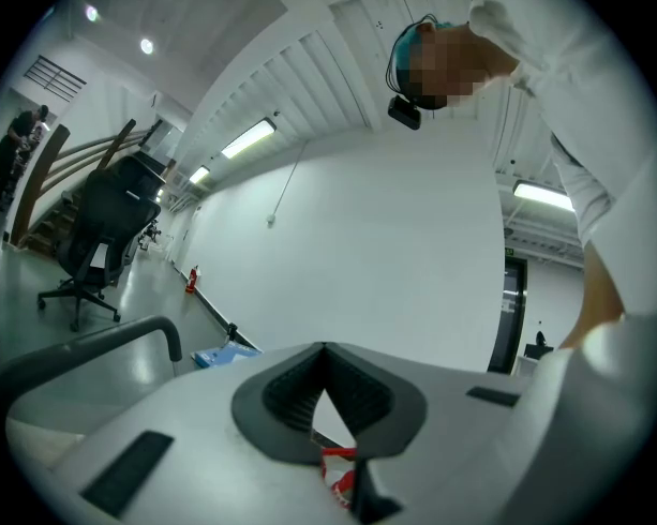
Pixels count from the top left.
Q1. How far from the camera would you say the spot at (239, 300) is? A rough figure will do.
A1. 149 centimetres.

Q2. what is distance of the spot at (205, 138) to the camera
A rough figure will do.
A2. Roughly 190 centimetres.

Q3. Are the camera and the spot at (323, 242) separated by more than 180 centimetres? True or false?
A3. False

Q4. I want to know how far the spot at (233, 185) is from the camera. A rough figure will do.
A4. Roughly 255 centimetres.

